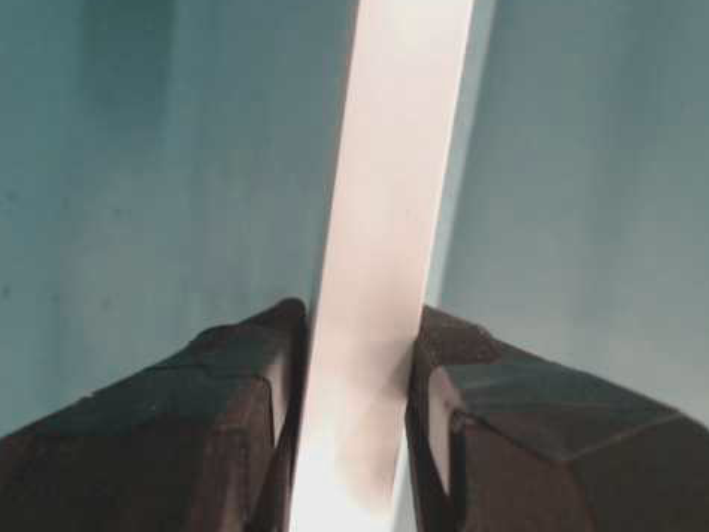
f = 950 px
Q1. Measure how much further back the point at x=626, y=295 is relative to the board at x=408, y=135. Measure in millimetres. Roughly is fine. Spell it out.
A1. two hundred fifty-four millimetres

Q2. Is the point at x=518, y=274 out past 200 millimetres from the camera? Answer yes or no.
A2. yes

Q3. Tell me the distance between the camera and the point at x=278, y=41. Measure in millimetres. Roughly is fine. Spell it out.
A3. three hundred sixty-one millimetres

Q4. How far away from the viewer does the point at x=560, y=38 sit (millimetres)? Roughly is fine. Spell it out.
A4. three hundred sixty-one millimetres

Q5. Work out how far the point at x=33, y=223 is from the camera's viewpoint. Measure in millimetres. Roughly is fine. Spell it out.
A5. three hundred seventy-one millimetres

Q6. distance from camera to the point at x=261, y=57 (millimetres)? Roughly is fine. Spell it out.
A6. three hundred sixty-two millimetres

